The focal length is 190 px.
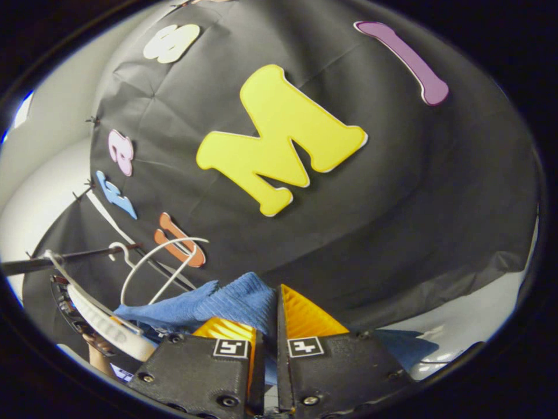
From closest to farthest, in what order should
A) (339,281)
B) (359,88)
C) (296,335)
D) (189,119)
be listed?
(296,335) < (359,88) < (189,119) < (339,281)

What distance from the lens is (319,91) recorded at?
293 millimetres

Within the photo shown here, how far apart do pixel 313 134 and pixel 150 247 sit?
3.360ft

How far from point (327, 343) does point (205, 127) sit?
1.619 ft

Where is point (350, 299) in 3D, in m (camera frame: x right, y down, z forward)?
(0.322, 0.449, 0.694)

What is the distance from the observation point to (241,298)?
0.364 feet

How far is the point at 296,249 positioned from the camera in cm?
53.7

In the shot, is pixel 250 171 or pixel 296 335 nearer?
pixel 296 335

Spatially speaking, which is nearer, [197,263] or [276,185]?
[276,185]

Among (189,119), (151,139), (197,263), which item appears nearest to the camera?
(189,119)

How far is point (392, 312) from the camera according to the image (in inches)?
27.35

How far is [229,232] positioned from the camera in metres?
0.579

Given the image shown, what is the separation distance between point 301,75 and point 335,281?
694 millimetres

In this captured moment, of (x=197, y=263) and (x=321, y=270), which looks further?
(x=197, y=263)

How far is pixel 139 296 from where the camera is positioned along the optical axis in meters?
0.751

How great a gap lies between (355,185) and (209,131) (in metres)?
0.372

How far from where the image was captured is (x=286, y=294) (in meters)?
0.120

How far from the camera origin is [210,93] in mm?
345

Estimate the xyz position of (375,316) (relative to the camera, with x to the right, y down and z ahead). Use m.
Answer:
(0.537, 0.645, 0.752)

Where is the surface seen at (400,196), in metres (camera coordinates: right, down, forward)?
(0.288, -0.035, 0.373)

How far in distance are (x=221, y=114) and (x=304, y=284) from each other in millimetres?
678

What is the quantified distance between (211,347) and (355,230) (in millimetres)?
457

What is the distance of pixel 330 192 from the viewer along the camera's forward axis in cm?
41.0
